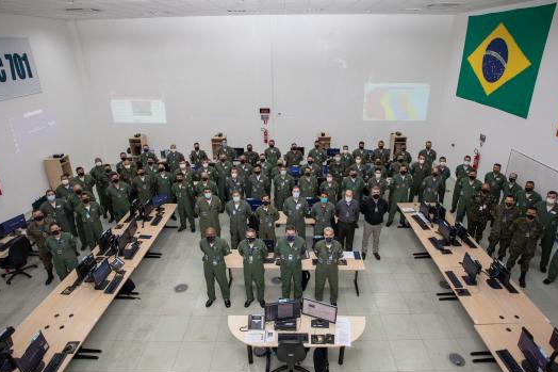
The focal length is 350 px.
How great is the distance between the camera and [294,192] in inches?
298

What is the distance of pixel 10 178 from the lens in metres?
9.50

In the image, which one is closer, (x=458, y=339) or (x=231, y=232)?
(x=458, y=339)

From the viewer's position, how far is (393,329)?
19.5 ft

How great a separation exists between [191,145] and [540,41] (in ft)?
36.9

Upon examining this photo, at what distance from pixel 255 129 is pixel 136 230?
21.9 ft

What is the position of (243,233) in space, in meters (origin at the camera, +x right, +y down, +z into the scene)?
(-0.80, 1.08, 7.89)

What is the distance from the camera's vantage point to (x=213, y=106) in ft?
42.7

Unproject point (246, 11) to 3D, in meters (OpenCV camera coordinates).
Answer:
(-0.90, -4.90, 9.67)

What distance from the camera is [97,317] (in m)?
5.42

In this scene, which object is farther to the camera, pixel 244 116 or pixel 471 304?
pixel 244 116

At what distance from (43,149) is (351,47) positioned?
414 inches

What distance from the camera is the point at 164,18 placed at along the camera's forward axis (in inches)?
473

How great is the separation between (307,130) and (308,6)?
16.6ft

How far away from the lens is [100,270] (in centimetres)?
600

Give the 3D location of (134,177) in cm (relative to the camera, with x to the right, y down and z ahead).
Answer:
(-395, -24, 966)

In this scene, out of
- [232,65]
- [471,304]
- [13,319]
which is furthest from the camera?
[232,65]

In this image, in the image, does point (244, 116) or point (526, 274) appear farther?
point (244, 116)

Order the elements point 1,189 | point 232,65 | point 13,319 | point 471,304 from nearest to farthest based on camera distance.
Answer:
1. point 471,304
2. point 13,319
3. point 1,189
4. point 232,65

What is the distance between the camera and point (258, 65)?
12416 mm

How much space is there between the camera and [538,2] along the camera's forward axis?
24.9 ft

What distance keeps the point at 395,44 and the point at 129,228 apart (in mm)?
10467

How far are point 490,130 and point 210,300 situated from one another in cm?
871
